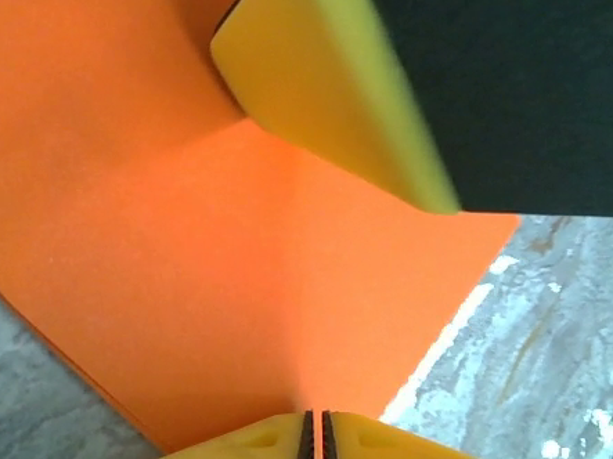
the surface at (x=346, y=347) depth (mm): 102
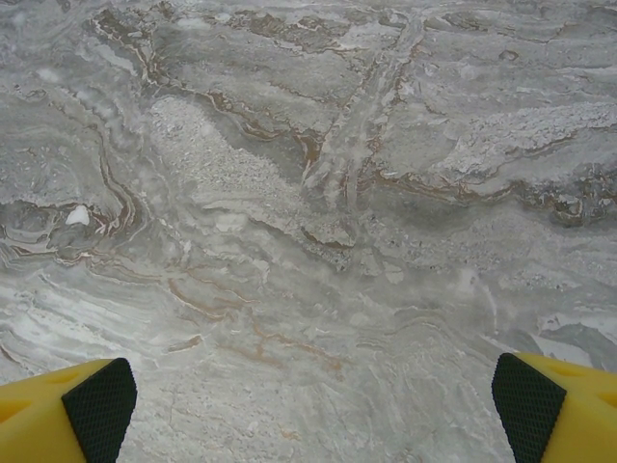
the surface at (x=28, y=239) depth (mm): 308
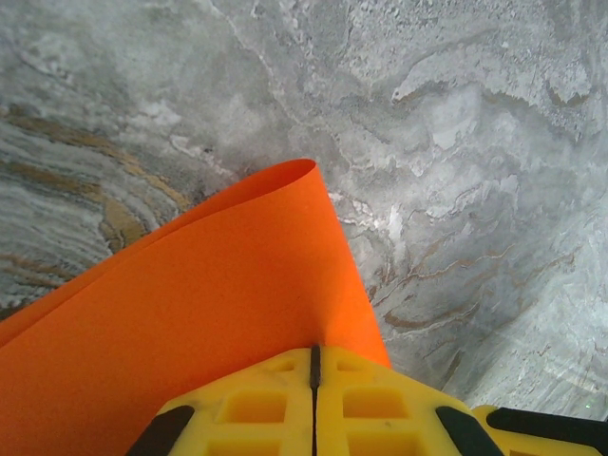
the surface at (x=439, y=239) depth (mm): 116
